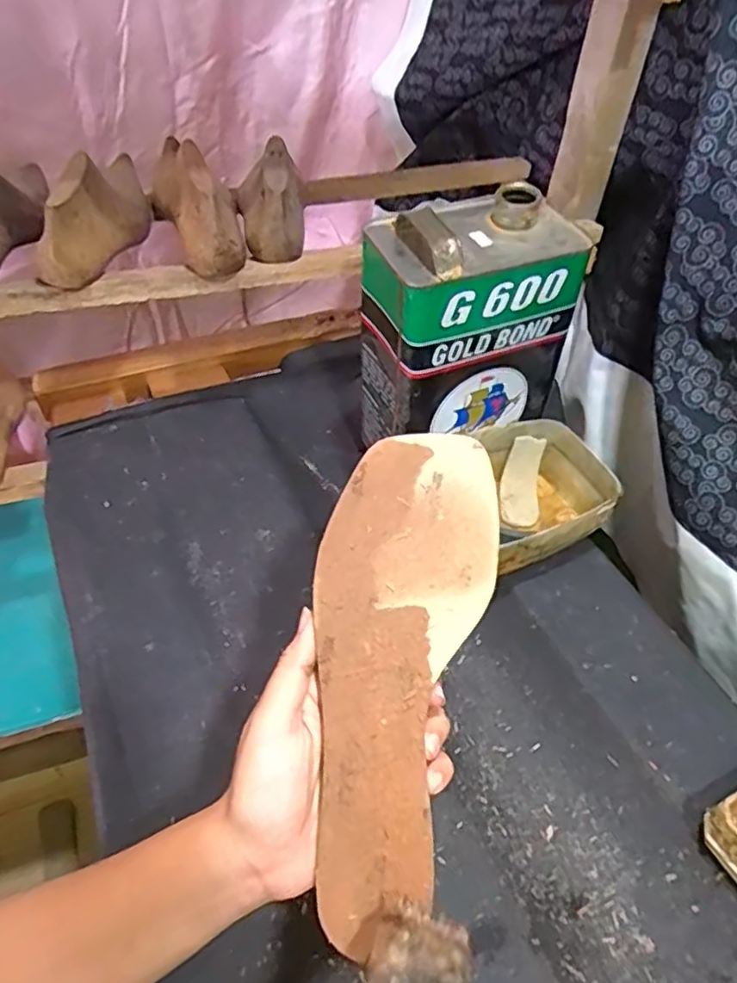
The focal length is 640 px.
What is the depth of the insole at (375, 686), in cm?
30.3
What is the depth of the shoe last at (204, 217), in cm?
58.3
